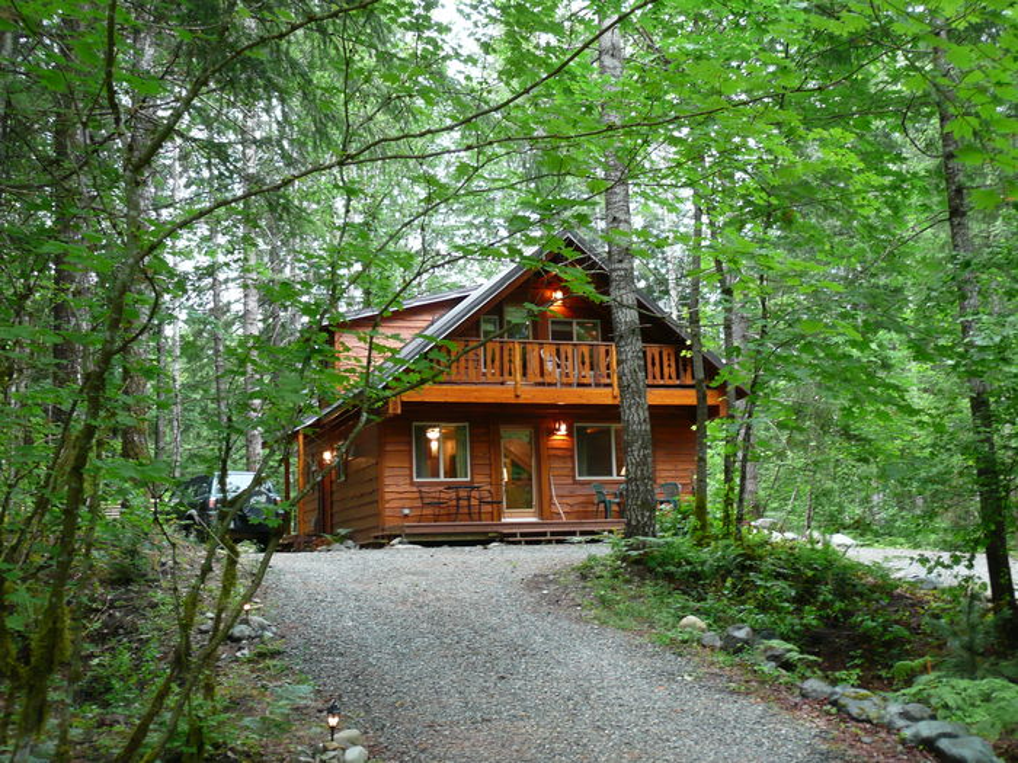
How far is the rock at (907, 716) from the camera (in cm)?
515.2
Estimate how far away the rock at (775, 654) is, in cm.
640.2
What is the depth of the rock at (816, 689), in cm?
569.5
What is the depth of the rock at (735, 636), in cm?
672.7
